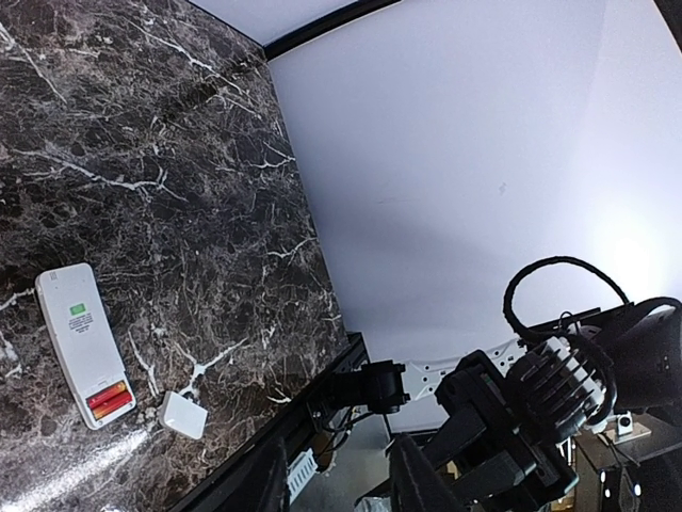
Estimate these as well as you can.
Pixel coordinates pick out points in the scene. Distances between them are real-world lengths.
I'd like to know the distance between point (392, 417) and point (100, 168).
Answer: 80.3 cm.
Farther one, point (465, 437) or point (100, 168)?
Answer: Point (100, 168).
Where along the depth axis is point (86, 120), counting from the camera?
Answer: 30.9 cm.
